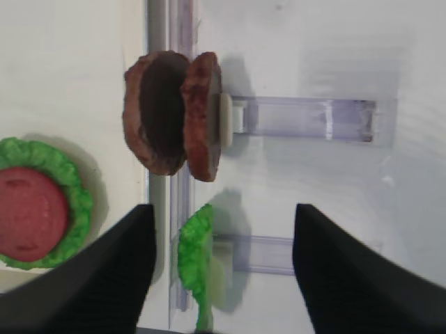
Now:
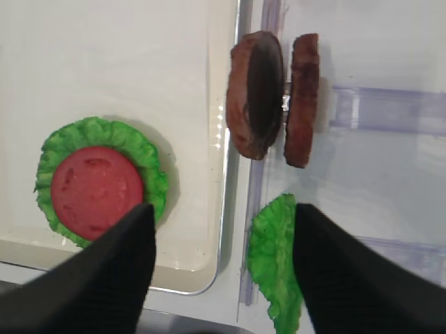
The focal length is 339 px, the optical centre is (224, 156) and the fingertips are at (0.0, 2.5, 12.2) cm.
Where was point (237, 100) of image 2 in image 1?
[132, 123]
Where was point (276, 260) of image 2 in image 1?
[203, 267]
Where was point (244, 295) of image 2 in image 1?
[180, 301]
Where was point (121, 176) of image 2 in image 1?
[42, 196]
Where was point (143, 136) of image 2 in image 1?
[63, 155]
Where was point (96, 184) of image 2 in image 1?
[18, 205]
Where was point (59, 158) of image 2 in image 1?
out of view
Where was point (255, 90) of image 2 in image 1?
[152, 111]
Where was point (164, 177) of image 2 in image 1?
[87, 194]
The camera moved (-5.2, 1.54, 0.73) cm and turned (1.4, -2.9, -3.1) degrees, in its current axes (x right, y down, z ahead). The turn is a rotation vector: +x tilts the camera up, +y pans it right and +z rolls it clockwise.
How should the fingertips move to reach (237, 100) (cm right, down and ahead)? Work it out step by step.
Match in image 1: (132, 123)
Lens distortion: small
Corrected for the turn = (132, 123) rotated by (-1.4, 2.9, 3.1) degrees = (152, 127)
Shift in x = 152 - 237 = -85 px
Pixels from centre = 152 - 224 = -72 px
Depth = (focal length · move right - pixels from centre · move ahead) / shift = (339 · (-5.2) - (-72) · 0.73) / (-85) = (-1762.8 - (-52.56)) / (-85) = -1710.24 / (-85) = 20.1 cm
Right of the camera = (x - centre x) · depth / focal length = (237 - 224) · 20.1 / 339 = 0.8 cm
Down from the camera = (y - centre y) · depth / focal length = (100 - 156) · 20.1 / 339 = -3.3 cm
Offset = (right, down, depth) - fingertips = (0.8, -3.3, 20.1) - (0.0, 2.5, 12.2) = (0.8, -5.8, 7.9) cm
If I closed now, would that point be between the fingertips? no
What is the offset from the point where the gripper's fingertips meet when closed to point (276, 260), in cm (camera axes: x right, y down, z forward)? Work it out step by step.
Match in image 1: (203, 267)
Lens distortion: small
Corrected for the turn = (203, 267) rotated by (-1.4, 2.9, 3.1) degrees = (214, 275)
Shift in x = 214 - 276 = -62 px
Pixels from centre = 214 - 224 = -10 px
Depth = (focal length · move right - pixels from centre · move ahead) / shift = (339 · (-5.2) - (-10) · 0.73) / (-62) = (-1762.8 - (-7.3)) / (-62) = -1755.5 / (-62) = 28.3 cm
Right of the camera = (x - centre x) · depth / focal length = (276 - 224) · 28.3 / 339 = 4.3 cm
Down from the camera = (y - centre y) · depth / focal length = (260 - 156) · 28.3 / 339 = 8.7 cm
Offset = (right, down, depth) - fingertips = (4.3, 8.7, 28.3) - (0.0, 2.5, 12.2) = (4.3, 6.2, 16.1) cm
If I closed now, would that point be between the fingertips? no
